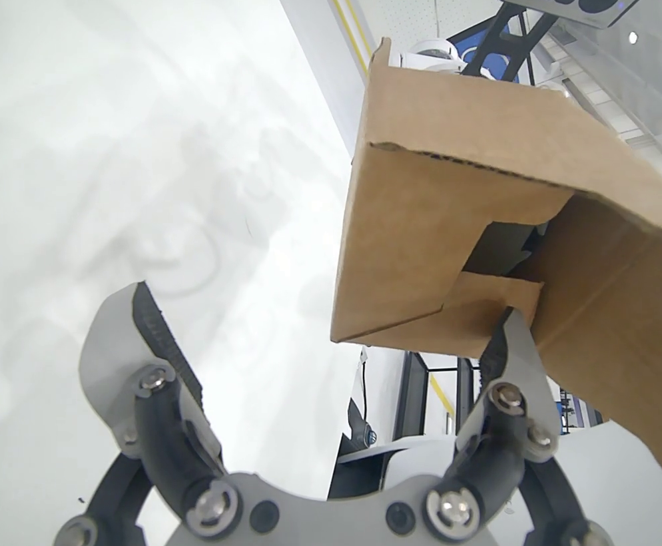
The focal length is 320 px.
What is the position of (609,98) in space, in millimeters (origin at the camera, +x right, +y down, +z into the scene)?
(4028, -2549, 4415)

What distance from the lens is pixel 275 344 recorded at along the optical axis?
1.168 ft

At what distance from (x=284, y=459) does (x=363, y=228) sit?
33.1cm

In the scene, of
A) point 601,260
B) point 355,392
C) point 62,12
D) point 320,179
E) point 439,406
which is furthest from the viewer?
point 439,406

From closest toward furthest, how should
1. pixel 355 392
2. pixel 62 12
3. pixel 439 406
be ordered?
pixel 62 12 < pixel 355 392 < pixel 439 406

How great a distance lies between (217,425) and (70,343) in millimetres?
135

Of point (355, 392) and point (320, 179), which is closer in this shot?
point (320, 179)

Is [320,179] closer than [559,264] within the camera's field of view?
No

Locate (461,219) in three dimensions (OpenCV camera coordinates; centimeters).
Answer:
(3.5, -1.4, 8.4)

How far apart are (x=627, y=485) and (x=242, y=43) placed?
0.676 metres

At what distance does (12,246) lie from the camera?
0.577 feet

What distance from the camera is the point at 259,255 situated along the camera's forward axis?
35.9 cm

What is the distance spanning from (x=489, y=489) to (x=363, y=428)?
0.969m

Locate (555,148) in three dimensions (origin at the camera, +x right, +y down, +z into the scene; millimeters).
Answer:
(58, -33, 82)

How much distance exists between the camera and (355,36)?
2.495 meters

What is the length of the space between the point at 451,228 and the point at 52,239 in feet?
0.765

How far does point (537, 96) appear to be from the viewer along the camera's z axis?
0.371ft

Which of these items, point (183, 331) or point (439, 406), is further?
point (439, 406)

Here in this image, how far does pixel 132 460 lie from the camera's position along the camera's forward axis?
0.078 meters

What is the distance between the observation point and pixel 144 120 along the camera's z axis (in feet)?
0.870

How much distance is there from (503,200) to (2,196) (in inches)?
9.94

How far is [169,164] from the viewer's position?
28.0 centimetres

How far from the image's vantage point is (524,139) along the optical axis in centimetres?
8.3
